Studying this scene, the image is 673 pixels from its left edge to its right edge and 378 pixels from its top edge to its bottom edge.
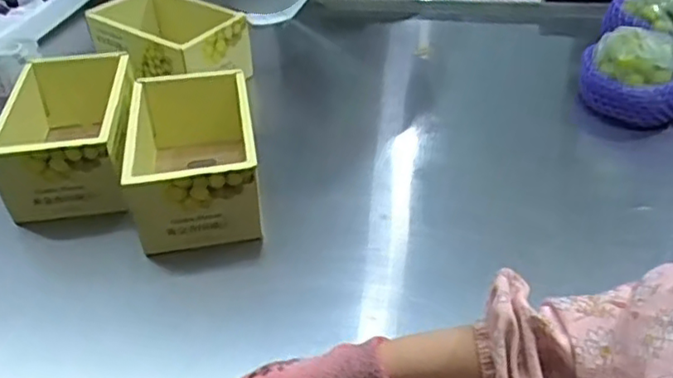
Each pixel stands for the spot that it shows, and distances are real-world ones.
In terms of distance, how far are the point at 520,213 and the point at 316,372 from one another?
48.6 cm

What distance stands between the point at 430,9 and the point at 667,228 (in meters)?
0.670

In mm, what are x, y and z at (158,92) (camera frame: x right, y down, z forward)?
(-243, -132, 852)

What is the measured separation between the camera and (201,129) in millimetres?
877

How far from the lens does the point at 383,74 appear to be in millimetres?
1417

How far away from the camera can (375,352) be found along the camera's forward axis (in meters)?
0.358

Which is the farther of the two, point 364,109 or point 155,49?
point 364,109

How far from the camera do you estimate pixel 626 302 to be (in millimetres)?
346

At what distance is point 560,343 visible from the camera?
0.329 metres

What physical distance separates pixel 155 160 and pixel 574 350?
693 millimetres

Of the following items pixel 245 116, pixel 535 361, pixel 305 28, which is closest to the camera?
pixel 535 361

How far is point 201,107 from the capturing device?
86.6cm

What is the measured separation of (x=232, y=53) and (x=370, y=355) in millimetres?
745

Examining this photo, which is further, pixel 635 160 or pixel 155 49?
pixel 155 49

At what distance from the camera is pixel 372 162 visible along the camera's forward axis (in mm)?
1539

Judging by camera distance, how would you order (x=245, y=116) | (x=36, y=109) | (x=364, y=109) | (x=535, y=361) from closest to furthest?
(x=535, y=361) → (x=245, y=116) → (x=36, y=109) → (x=364, y=109)

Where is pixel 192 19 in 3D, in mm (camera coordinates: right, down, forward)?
(-244, -287, 1056)

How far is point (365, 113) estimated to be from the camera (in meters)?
1.495

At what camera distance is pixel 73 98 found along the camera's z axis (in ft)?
3.041

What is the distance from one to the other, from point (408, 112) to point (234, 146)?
686mm

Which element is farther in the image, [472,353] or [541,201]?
[541,201]

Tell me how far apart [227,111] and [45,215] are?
0.269 metres

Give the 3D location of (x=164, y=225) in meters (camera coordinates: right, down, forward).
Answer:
(-0.197, 0.041, 0.712)
